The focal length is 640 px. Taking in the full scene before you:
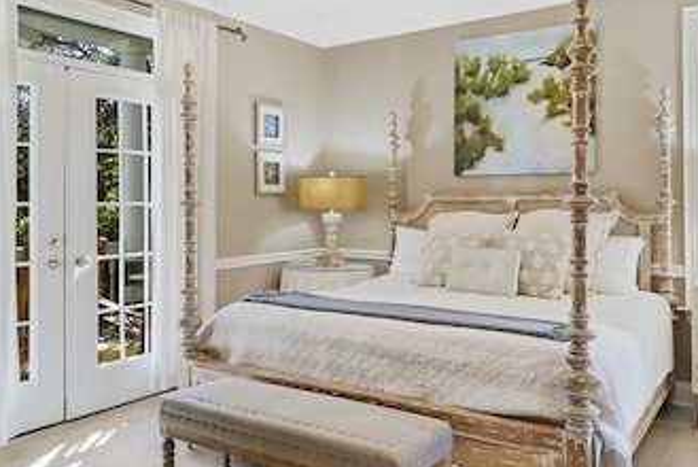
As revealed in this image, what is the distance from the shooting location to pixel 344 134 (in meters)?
5.41

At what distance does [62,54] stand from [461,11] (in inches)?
111

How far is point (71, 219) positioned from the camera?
3.68 meters

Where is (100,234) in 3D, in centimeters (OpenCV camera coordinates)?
(-153, 0, 387)

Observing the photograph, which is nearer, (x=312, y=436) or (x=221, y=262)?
(x=312, y=436)

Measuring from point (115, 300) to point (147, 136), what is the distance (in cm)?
107

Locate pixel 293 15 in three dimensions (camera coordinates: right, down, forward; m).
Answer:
(-0.44, -1.72, 4.96)

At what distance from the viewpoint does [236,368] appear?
3165mm

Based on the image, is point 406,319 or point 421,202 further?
point 421,202

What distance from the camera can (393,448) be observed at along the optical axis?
213 centimetres

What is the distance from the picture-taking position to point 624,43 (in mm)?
4174

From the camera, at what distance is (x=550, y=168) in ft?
14.5

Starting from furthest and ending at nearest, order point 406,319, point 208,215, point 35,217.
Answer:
point 208,215 > point 35,217 > point 406,319

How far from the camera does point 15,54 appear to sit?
325 cm

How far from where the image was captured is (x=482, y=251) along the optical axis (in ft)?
12.4

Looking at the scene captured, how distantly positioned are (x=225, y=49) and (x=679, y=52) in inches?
119

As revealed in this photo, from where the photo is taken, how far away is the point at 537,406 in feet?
7.74

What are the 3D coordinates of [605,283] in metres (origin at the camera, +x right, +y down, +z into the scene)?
(1.53, 0.29, 3.86)

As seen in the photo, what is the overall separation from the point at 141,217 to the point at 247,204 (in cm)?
90

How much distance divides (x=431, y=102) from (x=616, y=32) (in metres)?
1.38

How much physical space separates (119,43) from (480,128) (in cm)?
257

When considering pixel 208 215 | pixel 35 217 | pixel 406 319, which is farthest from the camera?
pixel 208 215
